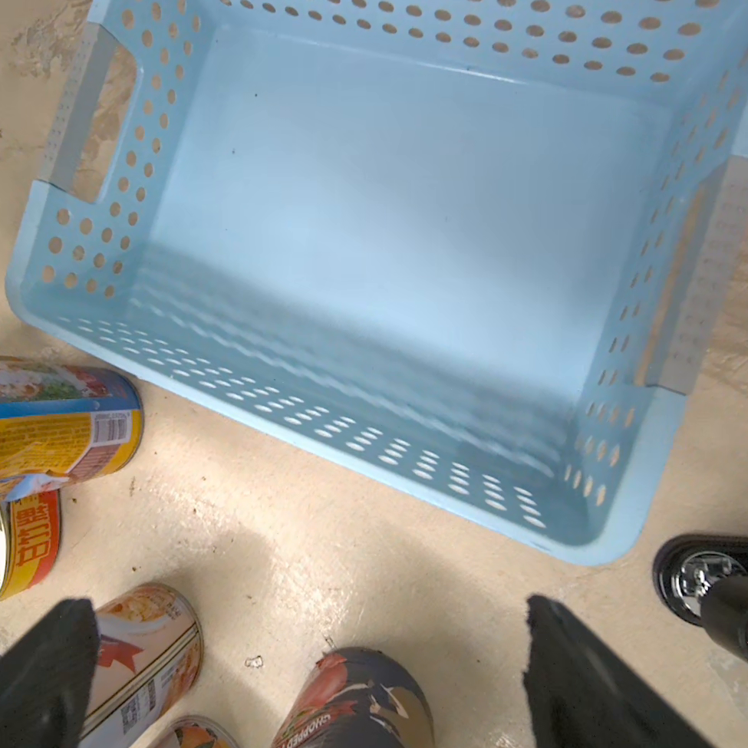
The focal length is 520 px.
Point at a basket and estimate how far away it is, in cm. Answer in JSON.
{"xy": [406, 238], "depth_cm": 29.5}
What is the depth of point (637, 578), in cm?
25.1
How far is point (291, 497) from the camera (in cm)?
30.2
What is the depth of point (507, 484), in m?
0.249
